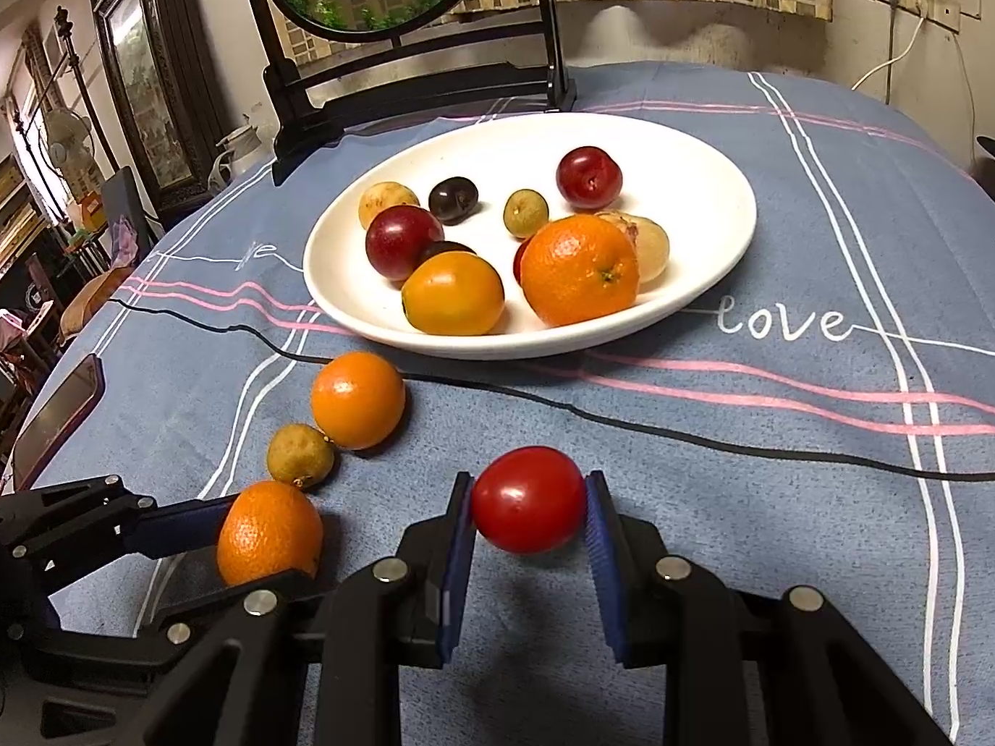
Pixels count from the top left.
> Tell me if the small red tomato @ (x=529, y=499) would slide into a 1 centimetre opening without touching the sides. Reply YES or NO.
NO.
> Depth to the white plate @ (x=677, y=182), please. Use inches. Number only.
9.8
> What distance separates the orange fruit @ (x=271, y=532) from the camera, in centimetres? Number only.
11.6
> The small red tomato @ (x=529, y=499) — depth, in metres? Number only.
0.104
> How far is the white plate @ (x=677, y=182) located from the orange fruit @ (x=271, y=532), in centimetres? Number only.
27.4
